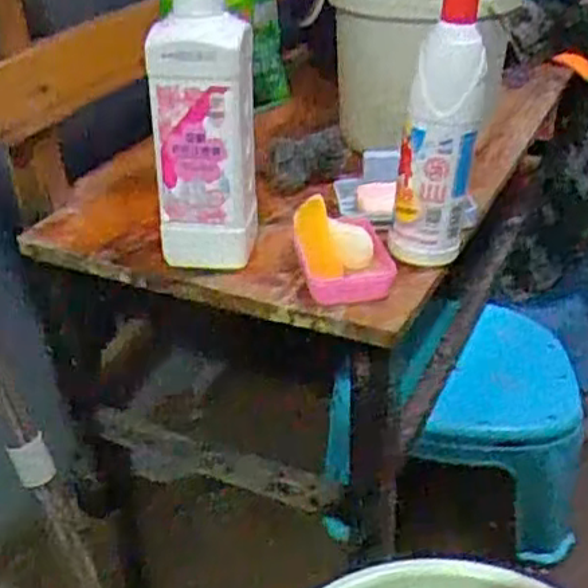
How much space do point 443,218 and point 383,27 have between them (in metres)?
0.246

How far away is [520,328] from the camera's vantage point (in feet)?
3.607

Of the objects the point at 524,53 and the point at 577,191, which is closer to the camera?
the point at 524,53

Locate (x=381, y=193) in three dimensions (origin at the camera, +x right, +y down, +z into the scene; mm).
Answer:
(85, -97, 831)

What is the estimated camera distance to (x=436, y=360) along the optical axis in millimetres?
1045

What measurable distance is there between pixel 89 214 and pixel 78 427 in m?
0.259

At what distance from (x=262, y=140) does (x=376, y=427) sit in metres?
0.404

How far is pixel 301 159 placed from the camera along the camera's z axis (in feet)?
3.004

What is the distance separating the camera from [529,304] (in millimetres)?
1380

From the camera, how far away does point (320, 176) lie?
0.919m

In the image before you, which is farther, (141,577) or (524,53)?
(524,53)

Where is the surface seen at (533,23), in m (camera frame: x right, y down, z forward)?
(0.336, -0.379, 1.201)

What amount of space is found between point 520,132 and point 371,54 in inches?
9.41

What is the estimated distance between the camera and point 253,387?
1202mm

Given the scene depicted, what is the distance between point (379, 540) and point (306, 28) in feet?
2.219

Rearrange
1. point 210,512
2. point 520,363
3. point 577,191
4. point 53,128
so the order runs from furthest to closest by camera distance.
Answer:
point 577,191, point 520,363, point 210,512, point 53,128

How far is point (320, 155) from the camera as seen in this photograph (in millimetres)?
940

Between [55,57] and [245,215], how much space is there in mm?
288

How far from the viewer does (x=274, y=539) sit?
0.932m

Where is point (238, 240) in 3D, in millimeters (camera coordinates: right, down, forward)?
(-49, -46, 741)

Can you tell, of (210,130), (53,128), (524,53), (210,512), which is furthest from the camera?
(524,53)

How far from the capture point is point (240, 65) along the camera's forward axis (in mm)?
686

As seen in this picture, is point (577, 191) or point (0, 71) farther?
point (577, 191)
